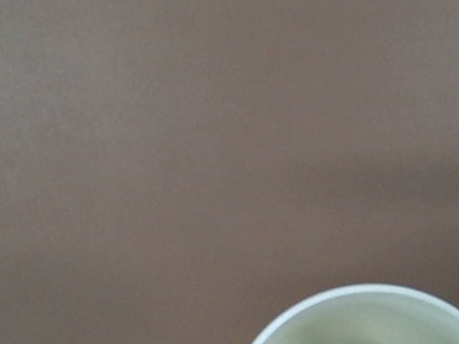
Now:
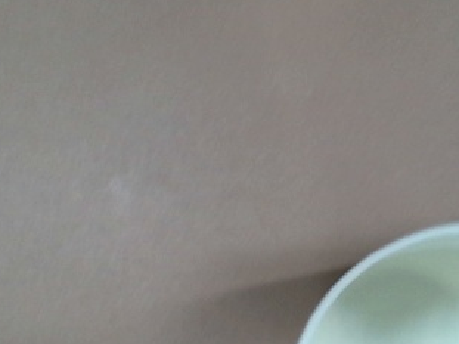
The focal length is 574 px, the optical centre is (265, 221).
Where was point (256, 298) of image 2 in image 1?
[73, 240]
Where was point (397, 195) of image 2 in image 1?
[149, 199]
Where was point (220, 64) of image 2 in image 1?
[65, 118]
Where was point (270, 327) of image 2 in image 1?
[79, 255]
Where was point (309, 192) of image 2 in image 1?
[105, 191]
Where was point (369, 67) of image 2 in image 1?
[143, 131]
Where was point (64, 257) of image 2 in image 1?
out of view
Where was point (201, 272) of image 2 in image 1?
[46, 224]
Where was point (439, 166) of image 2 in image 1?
[172, 187]
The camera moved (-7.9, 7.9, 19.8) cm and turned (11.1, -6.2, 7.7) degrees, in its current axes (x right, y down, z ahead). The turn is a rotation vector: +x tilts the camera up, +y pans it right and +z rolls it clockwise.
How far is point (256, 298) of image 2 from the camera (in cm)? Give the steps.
In image 1: (73, 240)
Lens distortion: small
Without the rotation = (73, 240) rotated by (-11.1, 6.2, -7.7) degrees = (147, 373)
Shift in x = 147 - 256 = -109 px
Pixels from centre = 147 - 265 = -118 px
Depth = (focal length * move right - pixels from centre * move ahead) / shift = (574 * (-7.9) - (-118) * 19.8) / (-109) = (-4534.6 - (-2336.4)) / (-109) = -2198.2 / (-109) = 20.2 cm
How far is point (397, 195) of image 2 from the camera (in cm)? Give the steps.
In image 1: (149, 199)
Lens distortion: small
Without the rotation = (149, 199) rotated by (-11.1, 6.2, -7.7) degrees = (217, 322)
Shift in x = 217 - 397 = -180 px
Pixels from centre = 217 - 265 = -48 px
Depth = (focal length * move right - pixels from centre * move ahead) / shift = (574 * (-7.9) - (-48) * 19.8) / (-180) = (-4534.6 - (-950.4)) / (-180) = -3584.2 / (-180) = 19.9 cm
